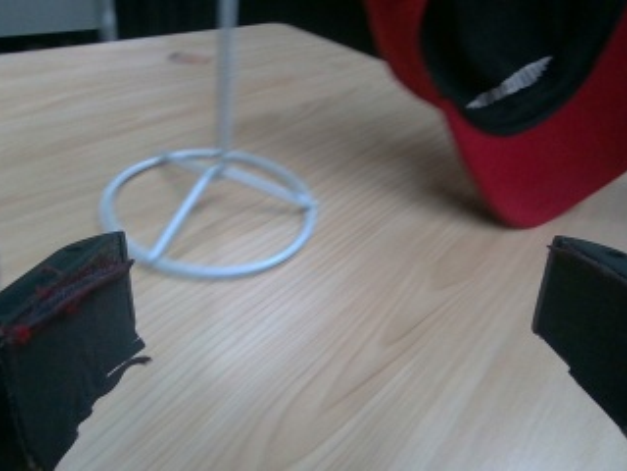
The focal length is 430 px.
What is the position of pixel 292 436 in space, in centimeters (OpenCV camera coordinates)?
(-0.9, 8.3, 17.4)

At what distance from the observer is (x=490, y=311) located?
0.834ft

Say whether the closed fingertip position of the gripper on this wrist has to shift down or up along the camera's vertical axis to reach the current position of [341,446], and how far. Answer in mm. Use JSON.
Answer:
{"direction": "down", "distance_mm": 79}

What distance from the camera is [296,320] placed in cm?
22.2

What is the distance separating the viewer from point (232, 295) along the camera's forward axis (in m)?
0.227

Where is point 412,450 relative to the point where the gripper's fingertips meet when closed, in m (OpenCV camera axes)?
(0.037, 0.082, 0.066)

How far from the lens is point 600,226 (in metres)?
0.358

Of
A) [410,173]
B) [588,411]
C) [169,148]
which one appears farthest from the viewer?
[410,173]

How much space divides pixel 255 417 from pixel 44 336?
5.30 inches

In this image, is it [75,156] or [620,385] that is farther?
[75,156]

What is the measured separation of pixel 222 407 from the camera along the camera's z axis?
0.584 feet

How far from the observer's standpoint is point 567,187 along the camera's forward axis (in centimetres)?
33.8

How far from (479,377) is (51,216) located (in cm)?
25.6

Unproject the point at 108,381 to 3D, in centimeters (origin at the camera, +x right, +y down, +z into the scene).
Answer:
(-3.8, 2.7, 7.7)

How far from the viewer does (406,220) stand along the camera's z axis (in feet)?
1.025

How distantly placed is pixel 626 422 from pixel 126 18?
2.539 metres

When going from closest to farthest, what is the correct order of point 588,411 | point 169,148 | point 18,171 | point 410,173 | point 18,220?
1. point 588,411
2. point 18,220
3. point 18,171
4. point 169,148
5. point 410,173

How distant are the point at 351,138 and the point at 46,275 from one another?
361 millimetres

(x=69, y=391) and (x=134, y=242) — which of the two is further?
(x=134, y=242)

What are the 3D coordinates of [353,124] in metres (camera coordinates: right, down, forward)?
(0.040, -0.111, 0.429)

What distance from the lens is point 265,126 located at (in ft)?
1.285

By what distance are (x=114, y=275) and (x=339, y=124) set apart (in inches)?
14.60

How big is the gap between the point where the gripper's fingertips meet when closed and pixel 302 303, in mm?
122

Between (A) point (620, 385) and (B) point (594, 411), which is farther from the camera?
(B) point (594, 411)

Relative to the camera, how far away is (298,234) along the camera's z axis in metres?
0.277

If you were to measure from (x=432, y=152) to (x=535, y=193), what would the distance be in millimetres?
110

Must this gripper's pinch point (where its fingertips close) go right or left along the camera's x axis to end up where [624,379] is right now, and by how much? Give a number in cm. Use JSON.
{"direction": "right", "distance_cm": 4.8}
